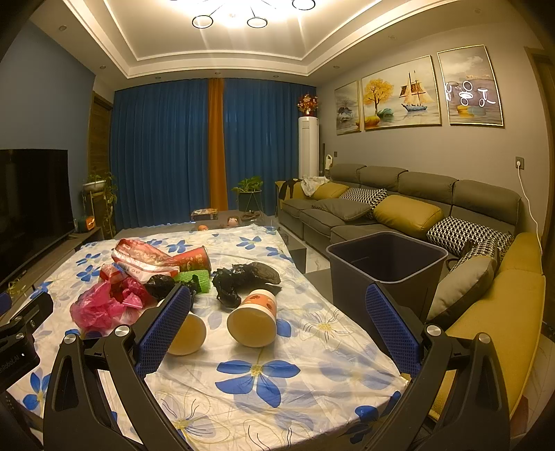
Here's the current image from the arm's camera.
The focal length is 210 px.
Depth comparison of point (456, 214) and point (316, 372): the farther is point (456, 214).
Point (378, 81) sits 2.01 m from the camera.
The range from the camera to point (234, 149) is 3.30 m.
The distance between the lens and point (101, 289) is 0.27 m.
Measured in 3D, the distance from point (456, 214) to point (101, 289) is 2.05 m.
